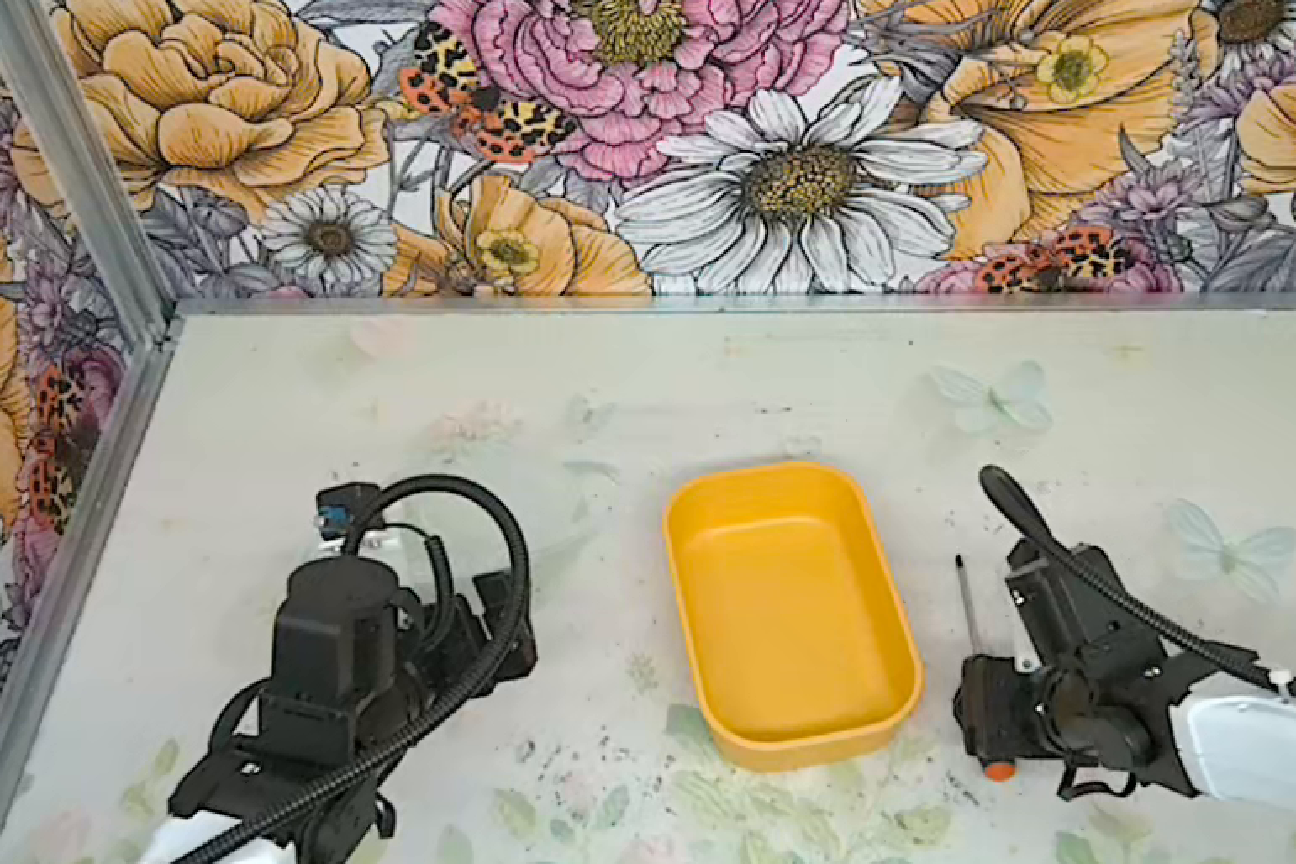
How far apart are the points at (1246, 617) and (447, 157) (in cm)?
78.5
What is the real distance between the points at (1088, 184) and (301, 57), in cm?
70.4
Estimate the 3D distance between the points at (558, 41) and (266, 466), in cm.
44.5
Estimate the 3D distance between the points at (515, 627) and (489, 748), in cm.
33.1
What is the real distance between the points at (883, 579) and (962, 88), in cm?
43.1
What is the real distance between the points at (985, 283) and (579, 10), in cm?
49.3
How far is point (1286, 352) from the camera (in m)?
1.23
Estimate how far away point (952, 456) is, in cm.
113.7
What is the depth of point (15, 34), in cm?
101.3
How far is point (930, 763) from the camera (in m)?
0.94
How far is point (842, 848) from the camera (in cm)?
90.2
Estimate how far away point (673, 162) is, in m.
1.15
